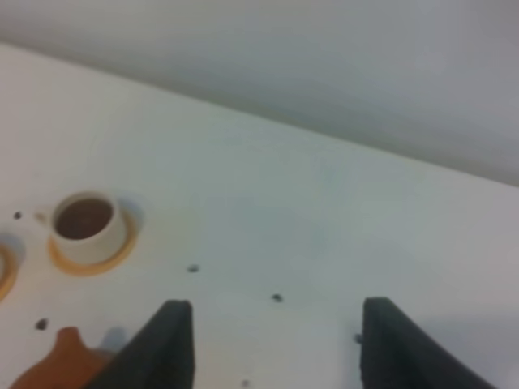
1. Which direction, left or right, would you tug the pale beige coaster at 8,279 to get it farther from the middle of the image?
left
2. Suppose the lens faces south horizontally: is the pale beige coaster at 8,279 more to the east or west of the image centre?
east
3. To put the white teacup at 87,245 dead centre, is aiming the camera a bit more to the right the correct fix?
no
